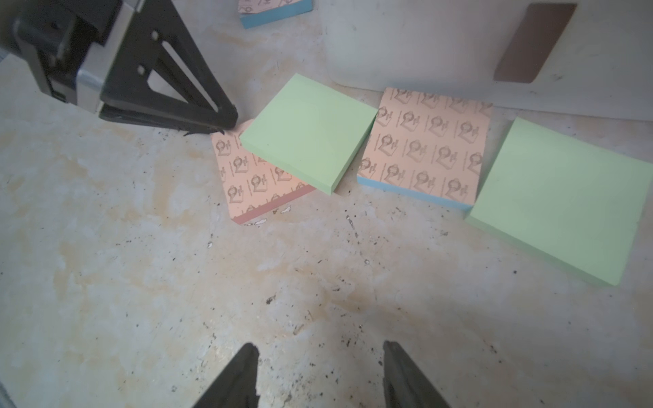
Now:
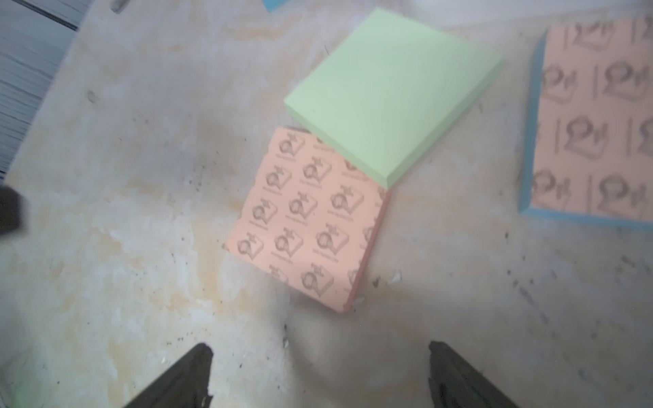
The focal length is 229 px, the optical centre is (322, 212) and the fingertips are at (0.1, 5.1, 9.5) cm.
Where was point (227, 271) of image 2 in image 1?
[176, 197]
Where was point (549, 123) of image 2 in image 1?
[375, 135]
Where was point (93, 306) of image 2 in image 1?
[50, 215]
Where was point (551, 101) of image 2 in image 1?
[379, 124]
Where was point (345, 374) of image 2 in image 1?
[244, 263]
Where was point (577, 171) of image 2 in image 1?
[380, 161]
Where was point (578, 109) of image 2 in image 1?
[388, 131]
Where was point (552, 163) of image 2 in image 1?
[371, 155]
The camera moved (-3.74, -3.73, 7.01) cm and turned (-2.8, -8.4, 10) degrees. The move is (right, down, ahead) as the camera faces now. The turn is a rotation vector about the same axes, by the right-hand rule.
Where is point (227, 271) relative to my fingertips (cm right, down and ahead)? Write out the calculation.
Same point in image 1: (176, 197)
Lens distortion: small, but non-square pixels can throw off triangulation
Depth by eye ≈ 14.3 cm
Right of the camera ≈ -5.9 cm
Down from the camera ≈ 3.4 cm
From the fingertips = (right, down, depth) - fingertips = (-5.9, 3.4, 14.3) - (0.1, 5.1, 9.5) = (-6.0, -1.7, 4.8) cm
Would closing now pinch that exact spot? no
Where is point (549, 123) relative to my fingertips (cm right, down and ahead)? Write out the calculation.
Same point in image 1: (375, 135)
Lens distortion: small
Corrected for the turn = (375, 135) rotated by (2.8, 8.4, -10) degrees = (397, 107)
Shift in x = 397 - 549 = -152 px
Pixels from centre = 397 - 322 = 75 px
Depth = (focal length × move right - pixels from centre × move ahead) / shift = (229 × (-3.74) - 75 × 7.01) / (-152) = (-856.46 - 525.75) / (-152) = -1382.21 / (-152) = 9.1 cm
Right of the camera ≈ 9.0 cm
Down from the camera ≈ -3.3 cm
From the fingertips = (right, down, depth) - fingertips = (9.0, -3.3, 9.1) - (0.1, 5.1, 9.5) = (8.9, -8.4, -0.4) cm
Would closing now pinch that exact spot? no
